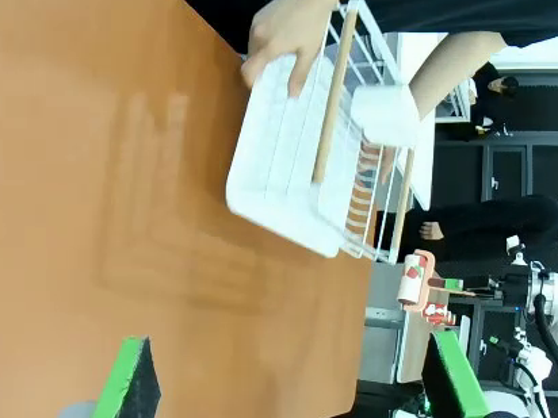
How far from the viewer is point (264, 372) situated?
813mm

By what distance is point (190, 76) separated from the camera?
0.611m

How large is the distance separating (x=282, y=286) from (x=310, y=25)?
45.7cm

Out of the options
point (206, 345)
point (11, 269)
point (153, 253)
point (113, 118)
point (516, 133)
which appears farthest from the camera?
point (516, 133)

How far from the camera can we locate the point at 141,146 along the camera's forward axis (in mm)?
539

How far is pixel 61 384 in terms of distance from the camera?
0.437 metres

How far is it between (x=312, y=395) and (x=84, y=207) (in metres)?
0.721

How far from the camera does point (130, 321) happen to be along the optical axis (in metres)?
0.527

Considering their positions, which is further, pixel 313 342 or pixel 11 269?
pixel 313 342

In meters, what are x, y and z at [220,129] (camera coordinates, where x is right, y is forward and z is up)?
(-0.082, 0.675, 0.111)

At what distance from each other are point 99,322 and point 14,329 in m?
0.109

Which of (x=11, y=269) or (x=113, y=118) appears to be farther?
(x=113, y=118)

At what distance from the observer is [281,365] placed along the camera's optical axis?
86.7cm

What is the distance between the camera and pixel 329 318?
3.527ft

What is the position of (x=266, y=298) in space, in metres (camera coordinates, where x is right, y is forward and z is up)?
(-0.022, 0.811, -0.149)

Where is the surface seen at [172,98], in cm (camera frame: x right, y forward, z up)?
(-13.0, 58.2, 13.6)

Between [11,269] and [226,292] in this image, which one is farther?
[226,292]

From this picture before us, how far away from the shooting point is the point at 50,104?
1.387 feet

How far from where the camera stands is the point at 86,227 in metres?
0.469

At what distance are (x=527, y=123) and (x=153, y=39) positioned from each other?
4026mm

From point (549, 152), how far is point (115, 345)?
403.8 cm

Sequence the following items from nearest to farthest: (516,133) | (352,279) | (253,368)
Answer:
1. (253,368)
2. (352,279)
3. (516,133)

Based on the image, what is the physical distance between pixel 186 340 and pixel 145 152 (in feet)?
0.821
